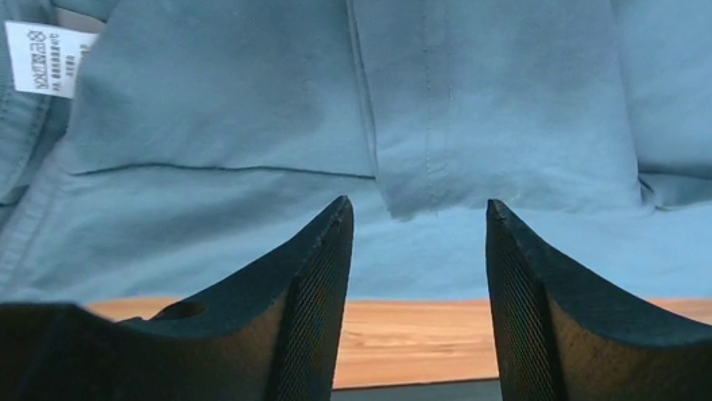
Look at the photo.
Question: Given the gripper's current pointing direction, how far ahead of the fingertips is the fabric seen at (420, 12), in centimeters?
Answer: 4.3 cm

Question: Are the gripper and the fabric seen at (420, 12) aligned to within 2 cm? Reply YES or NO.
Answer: NO

